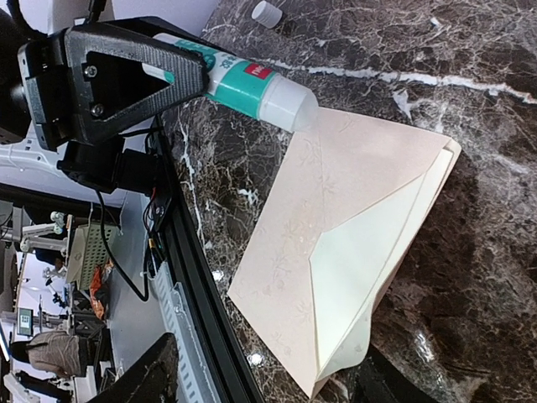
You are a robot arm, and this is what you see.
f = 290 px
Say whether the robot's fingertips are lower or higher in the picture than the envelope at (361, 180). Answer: The robot's fingertips are lower in the picture.
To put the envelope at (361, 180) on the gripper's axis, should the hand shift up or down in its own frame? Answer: In the gripper frame, pointing straight at the envelope at (361, 180) requires the gripper to move up.
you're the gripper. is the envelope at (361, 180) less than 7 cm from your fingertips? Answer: no
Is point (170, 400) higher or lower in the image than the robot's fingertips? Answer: In the image, point (170, 400) appears lower than the robot's fingertips.
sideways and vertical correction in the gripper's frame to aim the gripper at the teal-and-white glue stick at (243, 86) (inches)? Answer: You'd move 0.3 in to the left and 3.2 in up.
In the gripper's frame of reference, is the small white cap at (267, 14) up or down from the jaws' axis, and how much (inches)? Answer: The gripper's vertical error to the small white cap at (267, 14), expressed in its own frame, is 5.9 in up.
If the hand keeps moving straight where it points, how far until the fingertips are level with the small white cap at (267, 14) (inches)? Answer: 9.4 in ahead.
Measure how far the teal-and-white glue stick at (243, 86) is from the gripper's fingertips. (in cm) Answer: Around 10.0 cm, I'd say.
